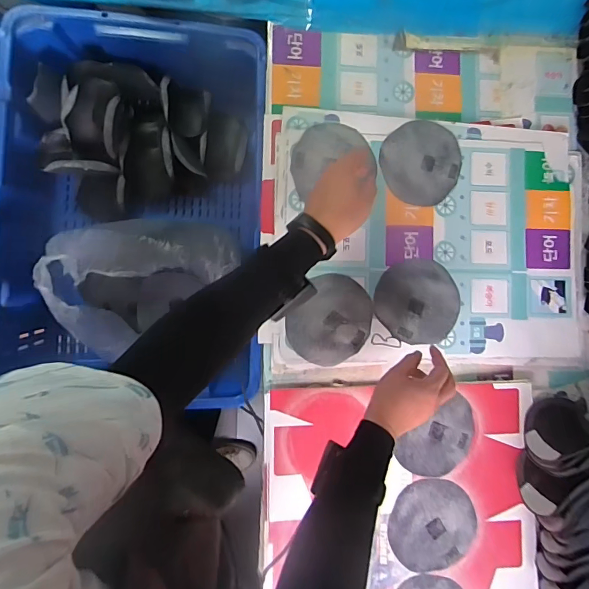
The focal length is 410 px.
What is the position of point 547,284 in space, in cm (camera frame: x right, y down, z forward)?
(47.5, -2.4, 73.8)

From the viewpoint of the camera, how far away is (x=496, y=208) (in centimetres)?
71.2

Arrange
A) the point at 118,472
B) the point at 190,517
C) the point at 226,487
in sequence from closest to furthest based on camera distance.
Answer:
the point at 118,472, the point at 190,517, the point at 226,487

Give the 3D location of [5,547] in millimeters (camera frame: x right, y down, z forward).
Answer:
(-121, 104, 202)

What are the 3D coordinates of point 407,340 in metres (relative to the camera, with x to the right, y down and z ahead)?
(0.202, 0.075, 0.730)

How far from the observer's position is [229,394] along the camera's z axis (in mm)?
756

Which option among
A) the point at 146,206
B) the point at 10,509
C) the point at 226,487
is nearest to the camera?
the point at 10,509

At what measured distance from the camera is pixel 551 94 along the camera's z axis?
72.2 cm

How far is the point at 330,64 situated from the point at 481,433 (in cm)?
71.6

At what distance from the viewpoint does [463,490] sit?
0.768 meters

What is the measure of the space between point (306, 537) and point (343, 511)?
0.056m

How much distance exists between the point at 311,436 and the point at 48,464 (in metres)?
0.540

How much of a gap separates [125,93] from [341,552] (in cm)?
83.3

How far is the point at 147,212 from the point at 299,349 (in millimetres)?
429

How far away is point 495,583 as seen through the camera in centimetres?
81.0

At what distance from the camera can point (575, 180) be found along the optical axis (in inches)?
29.83

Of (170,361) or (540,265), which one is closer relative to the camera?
(170,361)

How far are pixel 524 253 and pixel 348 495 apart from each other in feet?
1.717

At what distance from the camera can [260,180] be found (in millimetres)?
709

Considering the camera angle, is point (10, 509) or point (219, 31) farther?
point (219, 31)

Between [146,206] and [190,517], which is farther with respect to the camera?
[146,206]

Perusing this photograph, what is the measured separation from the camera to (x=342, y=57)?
68.3cm

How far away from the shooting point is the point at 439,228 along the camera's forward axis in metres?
0.710
